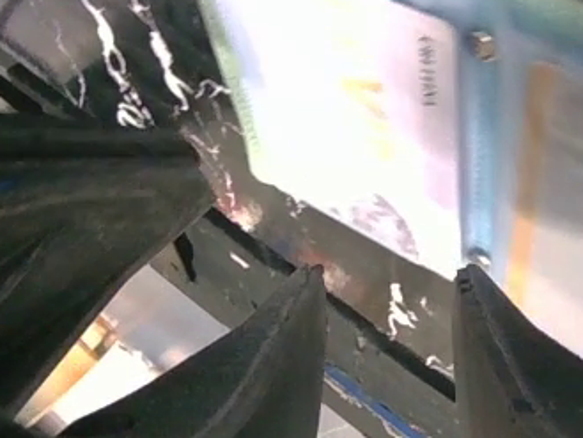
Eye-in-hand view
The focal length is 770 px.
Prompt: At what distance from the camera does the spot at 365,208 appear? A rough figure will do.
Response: 21 cm

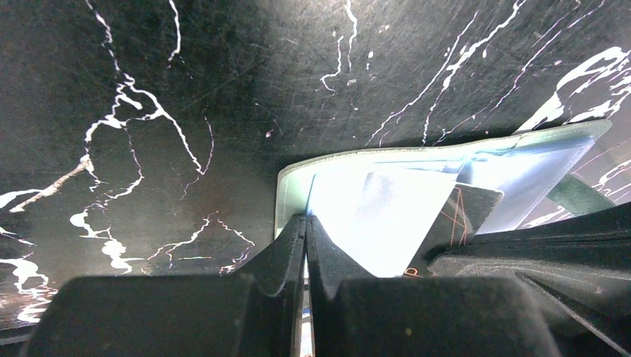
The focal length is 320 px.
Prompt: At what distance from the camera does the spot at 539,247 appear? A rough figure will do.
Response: 13 cm

